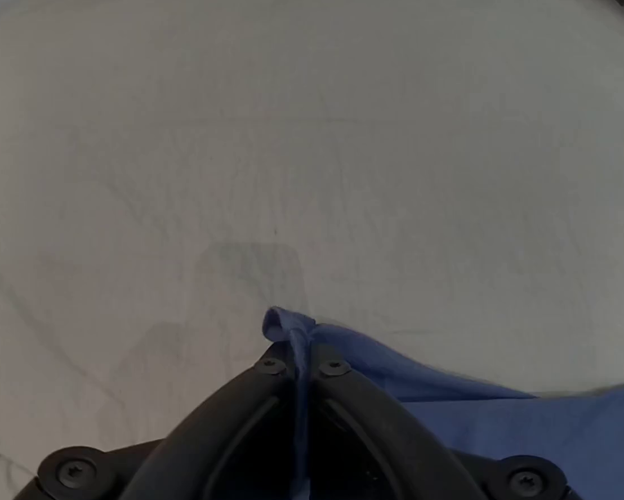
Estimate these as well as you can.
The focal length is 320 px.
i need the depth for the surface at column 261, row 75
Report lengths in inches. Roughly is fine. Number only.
8
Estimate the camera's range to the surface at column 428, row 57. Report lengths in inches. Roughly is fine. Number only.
9
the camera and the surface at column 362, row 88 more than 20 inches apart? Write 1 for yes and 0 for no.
0
